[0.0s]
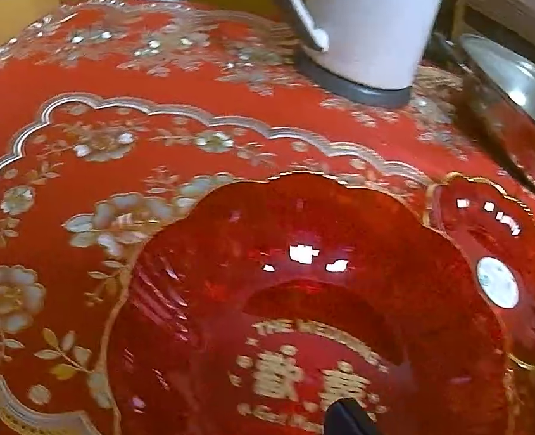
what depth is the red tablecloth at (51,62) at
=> 36.6 centimetres
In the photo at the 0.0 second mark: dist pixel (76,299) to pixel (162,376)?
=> 7.5 centimetres
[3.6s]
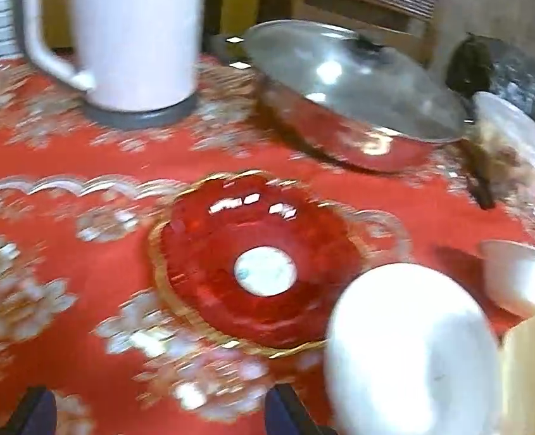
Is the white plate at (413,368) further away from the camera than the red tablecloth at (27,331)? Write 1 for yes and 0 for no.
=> 1
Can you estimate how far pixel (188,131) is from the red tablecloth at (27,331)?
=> 26.1 centimetres
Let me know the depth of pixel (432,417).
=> 25.1 centimetres
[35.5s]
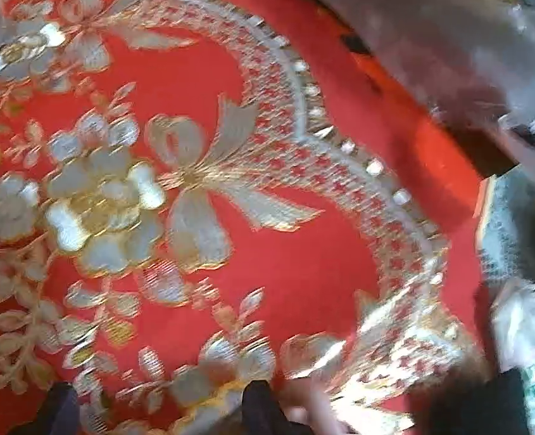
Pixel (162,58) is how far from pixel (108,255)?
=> 10.4 centimetres
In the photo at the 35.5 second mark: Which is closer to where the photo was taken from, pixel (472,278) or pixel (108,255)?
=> Pixel (108,255)
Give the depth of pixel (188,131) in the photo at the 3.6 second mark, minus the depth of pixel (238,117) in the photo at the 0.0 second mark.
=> 7.7 centimetres
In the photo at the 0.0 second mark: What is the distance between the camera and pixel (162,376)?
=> 16.0 centimetres
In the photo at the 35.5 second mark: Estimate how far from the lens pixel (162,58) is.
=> 17.9 centimetres
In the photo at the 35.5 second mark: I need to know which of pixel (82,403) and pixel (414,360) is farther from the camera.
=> Pixel (414,360)
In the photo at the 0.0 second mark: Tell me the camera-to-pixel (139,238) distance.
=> 23.0 centimetres
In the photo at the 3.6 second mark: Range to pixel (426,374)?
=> 27.3 centimetres
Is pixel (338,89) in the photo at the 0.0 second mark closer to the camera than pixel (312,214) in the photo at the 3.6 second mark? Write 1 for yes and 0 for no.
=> 0
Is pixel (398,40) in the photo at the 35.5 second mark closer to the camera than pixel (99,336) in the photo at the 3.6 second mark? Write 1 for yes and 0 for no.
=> 1
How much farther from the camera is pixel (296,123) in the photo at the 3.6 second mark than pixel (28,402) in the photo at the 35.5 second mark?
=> 28.6 centimetres
